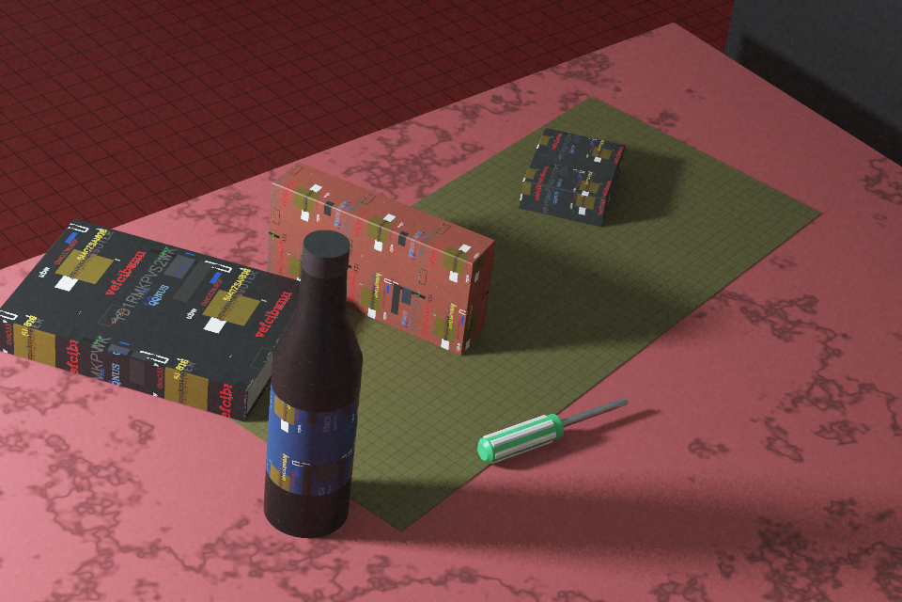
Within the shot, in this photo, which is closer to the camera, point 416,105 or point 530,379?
point 530,379

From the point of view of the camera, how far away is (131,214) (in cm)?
301.4

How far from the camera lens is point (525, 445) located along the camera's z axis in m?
1.540

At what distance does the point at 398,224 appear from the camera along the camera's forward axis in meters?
1.611

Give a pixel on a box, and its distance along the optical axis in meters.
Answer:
[571,177], 1.794 meters

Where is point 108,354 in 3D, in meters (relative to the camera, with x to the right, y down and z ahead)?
(-0.252, 0.039, 1.552)

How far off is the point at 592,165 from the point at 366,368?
321 millimetres

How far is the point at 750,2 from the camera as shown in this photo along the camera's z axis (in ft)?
7.014

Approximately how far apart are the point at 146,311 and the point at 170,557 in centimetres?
23.2

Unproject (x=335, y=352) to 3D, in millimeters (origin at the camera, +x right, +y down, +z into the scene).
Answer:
(-75, 33, 1373)

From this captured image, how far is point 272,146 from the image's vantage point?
3189mm

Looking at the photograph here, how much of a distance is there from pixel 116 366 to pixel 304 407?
226mm

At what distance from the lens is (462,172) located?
72.32 inches

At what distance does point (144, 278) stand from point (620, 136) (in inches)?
19.65

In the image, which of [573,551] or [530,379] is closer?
[573,551]

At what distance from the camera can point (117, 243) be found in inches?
65.17

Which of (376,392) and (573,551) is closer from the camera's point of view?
(573,551)

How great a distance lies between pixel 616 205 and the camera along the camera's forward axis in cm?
181.9

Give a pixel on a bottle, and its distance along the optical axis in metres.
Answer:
[314, 399], 1.384 metres
